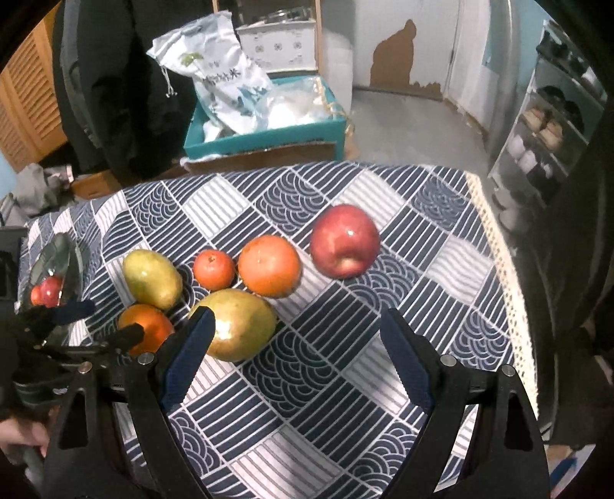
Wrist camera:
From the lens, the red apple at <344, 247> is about 20.7 cm away.
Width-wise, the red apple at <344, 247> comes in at 6.5 cm.
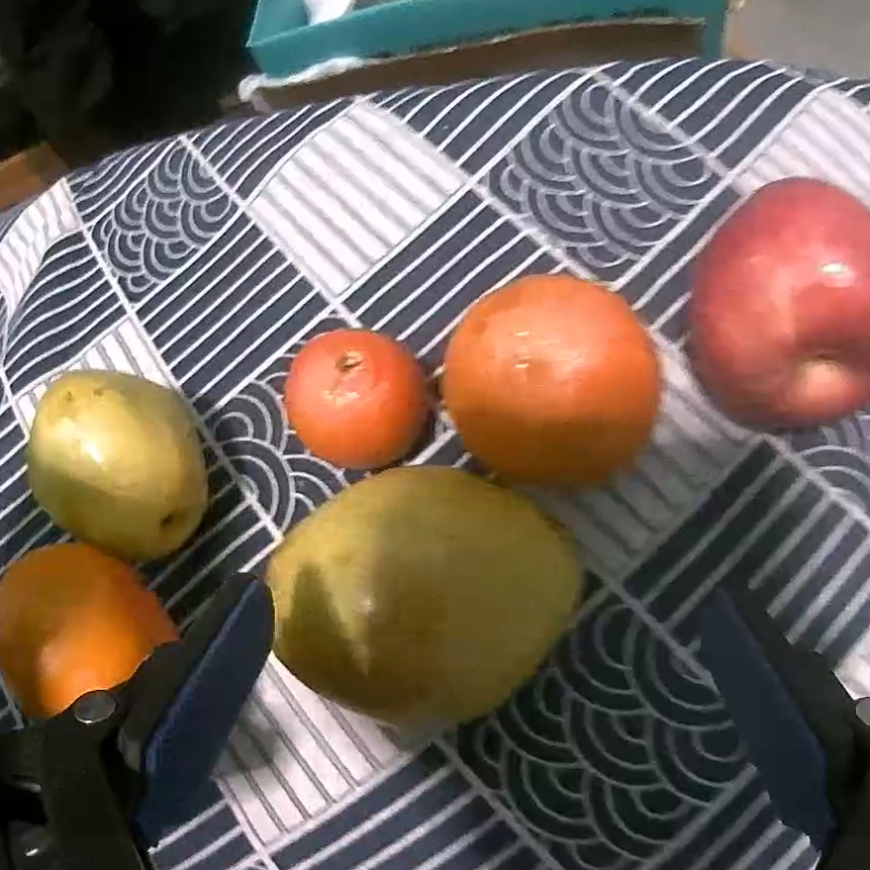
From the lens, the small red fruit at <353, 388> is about 17.5 cm away.
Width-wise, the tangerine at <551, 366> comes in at 6.0 cm.
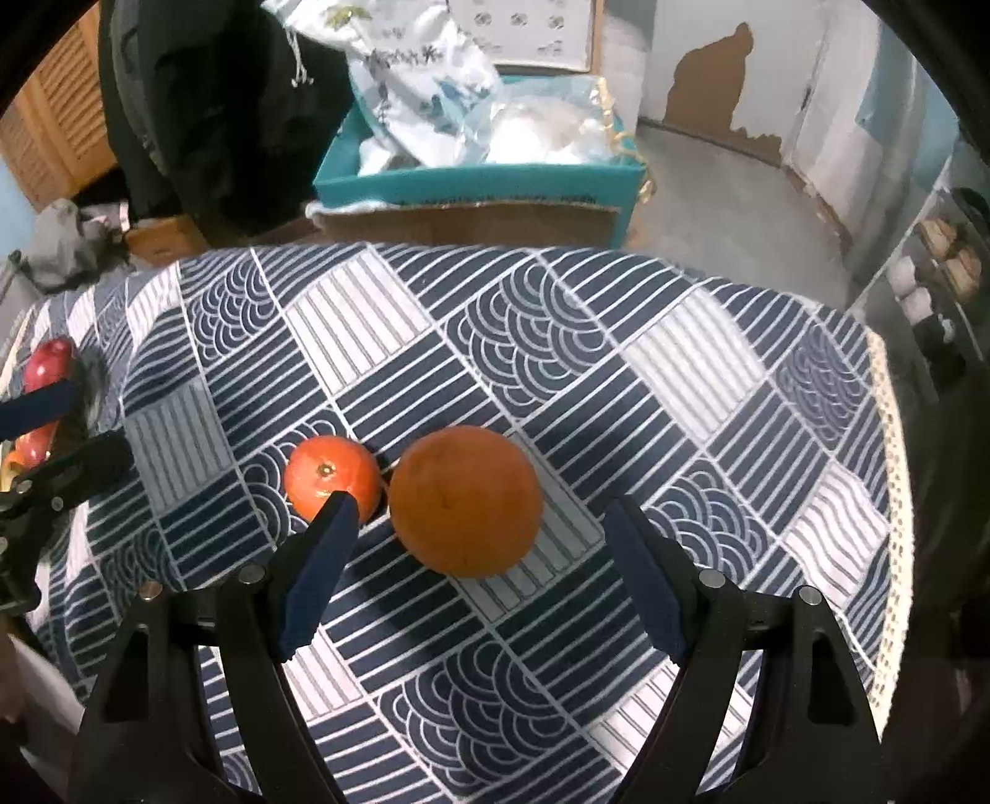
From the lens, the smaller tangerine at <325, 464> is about 14.9 cm away.
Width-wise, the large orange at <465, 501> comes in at 5.9 cm.
